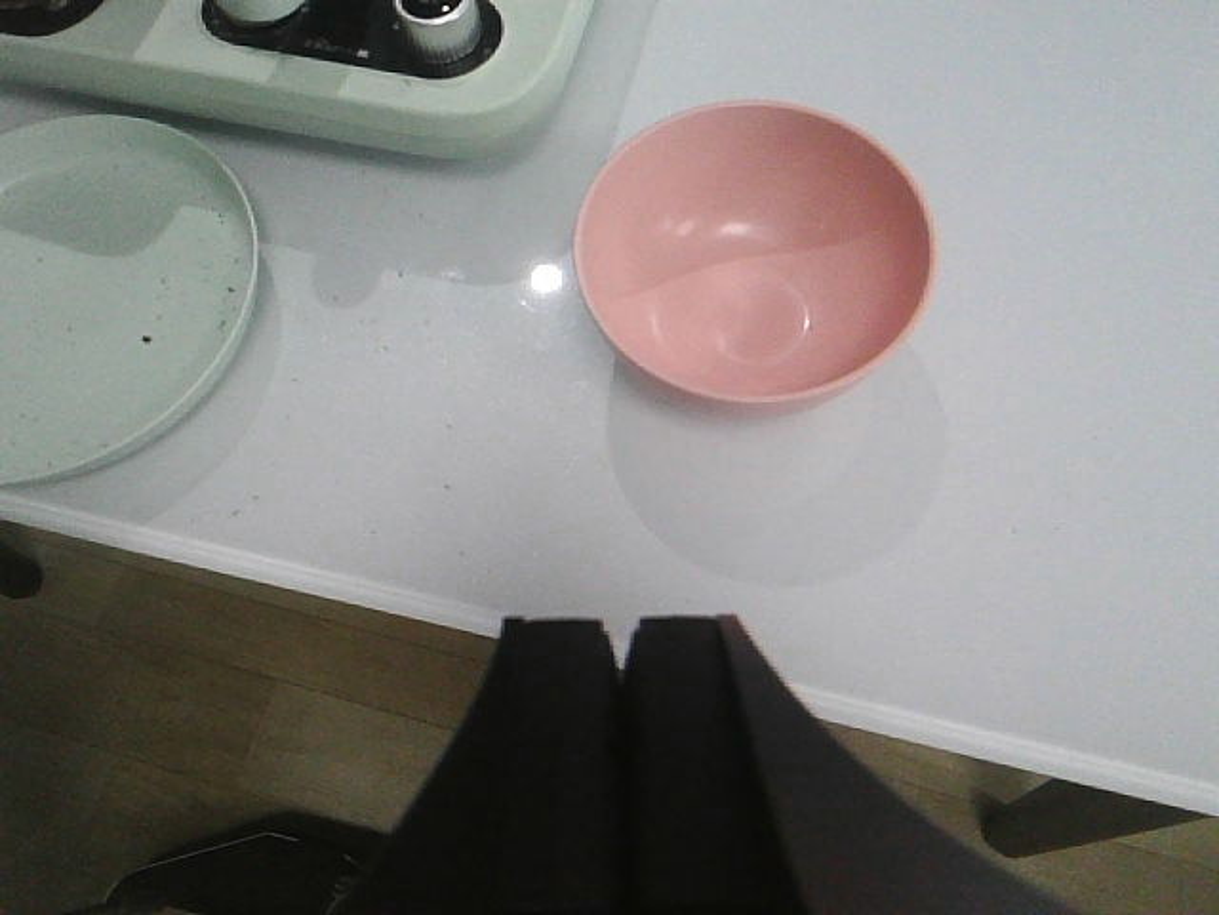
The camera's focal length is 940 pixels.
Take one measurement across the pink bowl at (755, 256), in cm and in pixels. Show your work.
Physical size ≈ 13.6 cm
Edges: (576, 251), (932, 251)
Apparent size = 932 - 576 = 356 px
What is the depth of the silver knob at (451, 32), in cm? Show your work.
Physical size ≈ 3.2 cm
Edges: (402, 32), (480, 32)
Apparent size = 480 - 402 = 78 px
Depth = focal length × physical size / apparent size = 940 × 3.2 / 78 = 38.6 cm
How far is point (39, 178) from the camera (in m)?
0.45
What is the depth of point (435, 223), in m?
0.43
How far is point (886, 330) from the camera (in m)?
0.36
